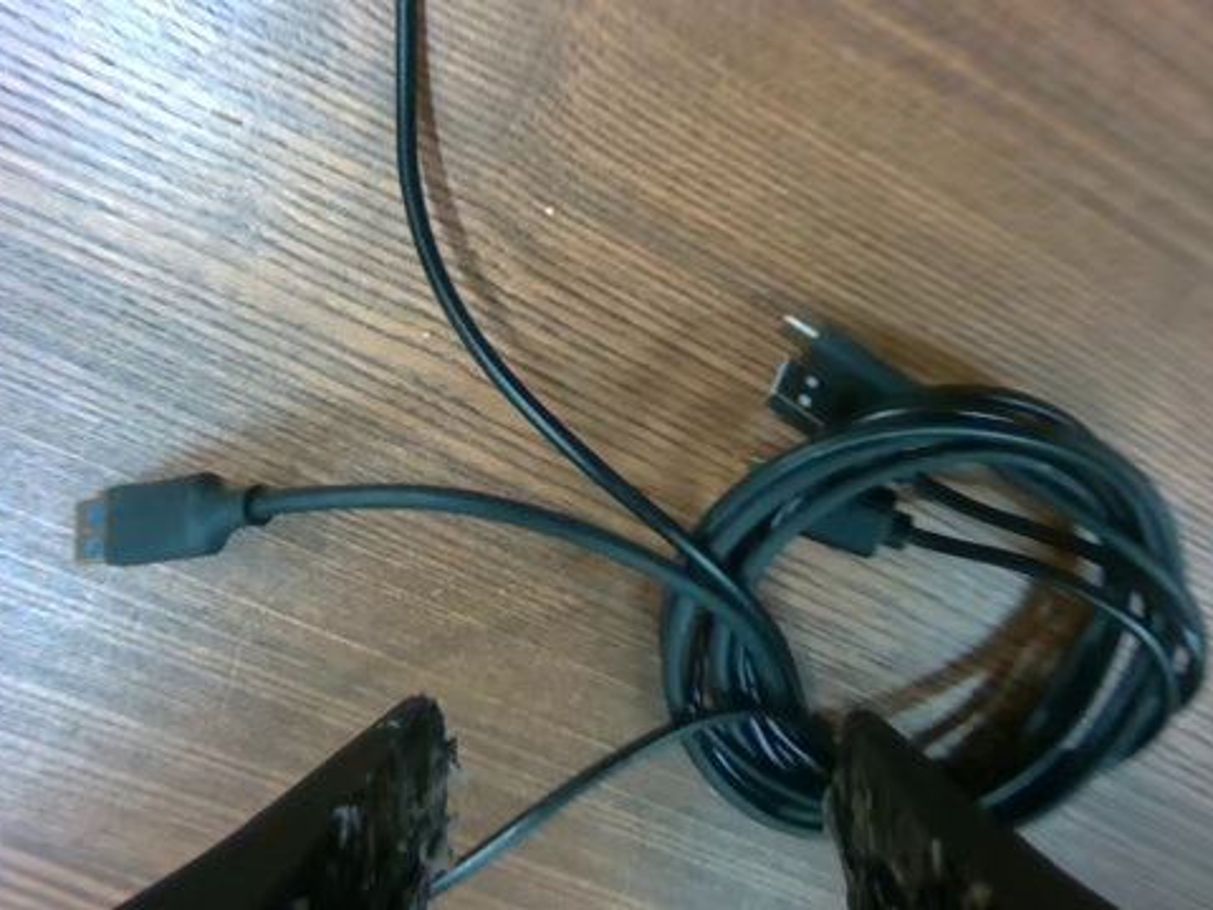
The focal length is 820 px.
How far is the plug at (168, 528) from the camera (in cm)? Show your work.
Physical span ~ 1.3 cm
Endpoints: (161, 482), (173, 559)
Span in the image = sqrt((173 - 161)**2 + (559 - 482)**2) = 78 px
Distance = focal length * physical span / span in the image = 820 * 1.3 / 78 = 13.7 cm
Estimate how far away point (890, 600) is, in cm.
17.7
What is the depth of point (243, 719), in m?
0.17
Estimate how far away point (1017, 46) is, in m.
0.15
